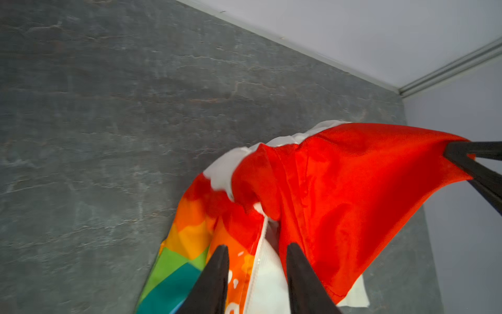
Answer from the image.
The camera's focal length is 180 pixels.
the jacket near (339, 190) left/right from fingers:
right 0.11 m
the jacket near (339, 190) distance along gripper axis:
0.12 m
